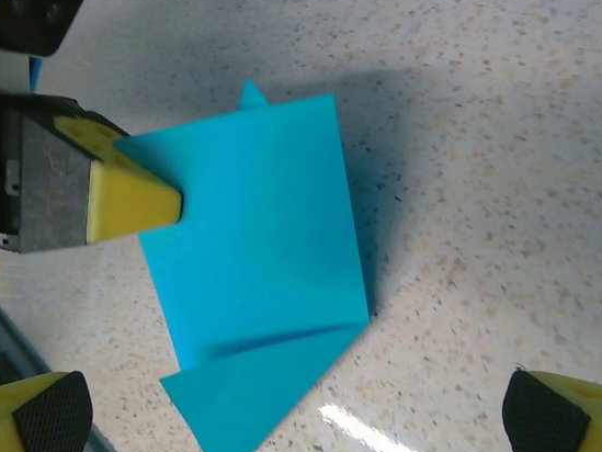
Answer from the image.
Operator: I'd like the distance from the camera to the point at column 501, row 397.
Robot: 159mm
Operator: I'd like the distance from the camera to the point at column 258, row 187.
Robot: 181mm
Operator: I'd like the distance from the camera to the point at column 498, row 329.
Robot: 165mm
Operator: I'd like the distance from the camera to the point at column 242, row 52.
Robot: 302mm
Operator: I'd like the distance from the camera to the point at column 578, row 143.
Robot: 158mm
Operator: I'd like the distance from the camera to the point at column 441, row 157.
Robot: 192mm
